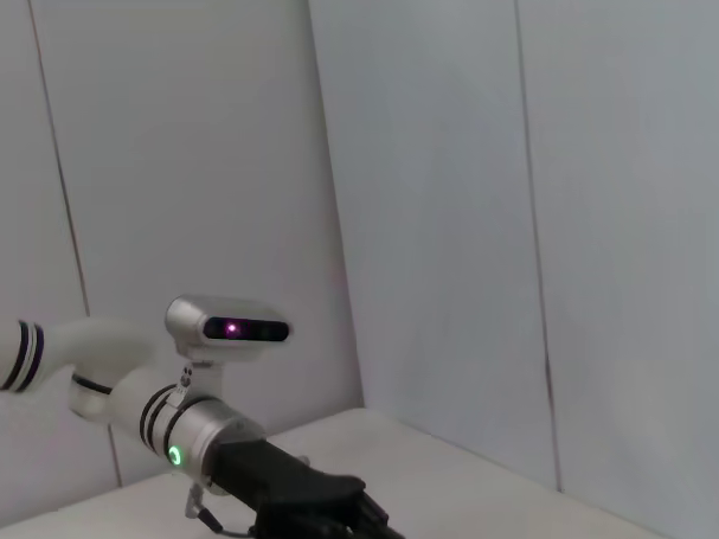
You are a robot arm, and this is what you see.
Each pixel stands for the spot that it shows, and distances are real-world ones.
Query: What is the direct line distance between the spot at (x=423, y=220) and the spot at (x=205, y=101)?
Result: ~13.1 inches.
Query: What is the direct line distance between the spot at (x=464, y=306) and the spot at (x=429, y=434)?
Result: ~9.4 inches.
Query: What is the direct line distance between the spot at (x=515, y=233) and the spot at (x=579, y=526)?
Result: ~12.2 inches.
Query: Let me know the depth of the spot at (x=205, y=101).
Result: ~37.6 inches.
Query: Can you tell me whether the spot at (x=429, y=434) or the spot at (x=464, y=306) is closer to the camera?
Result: The spot at (x=464, y=306).
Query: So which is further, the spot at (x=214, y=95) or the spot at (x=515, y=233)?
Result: The spot at (x=214, y=95).
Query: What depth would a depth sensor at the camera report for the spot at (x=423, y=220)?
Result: ~34.8 inches.
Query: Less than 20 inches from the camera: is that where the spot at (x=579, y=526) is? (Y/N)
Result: N.
